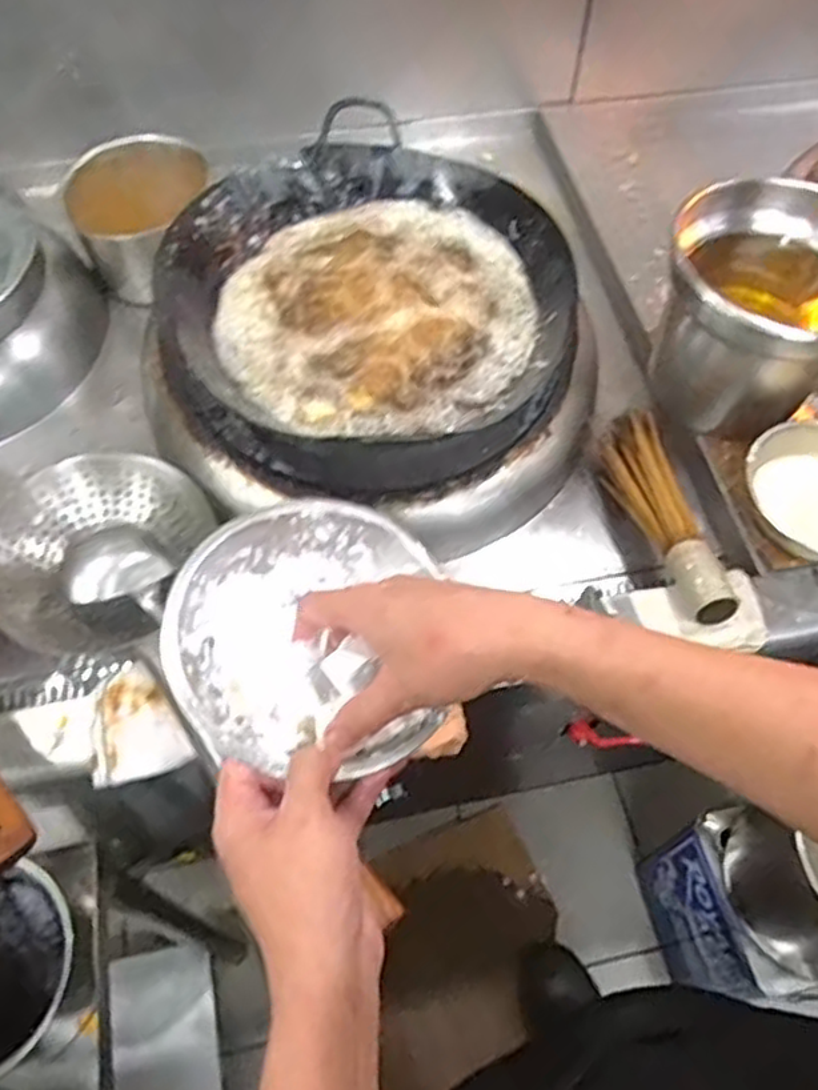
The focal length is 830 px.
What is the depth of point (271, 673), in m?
0.476
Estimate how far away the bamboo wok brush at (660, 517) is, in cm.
87.1
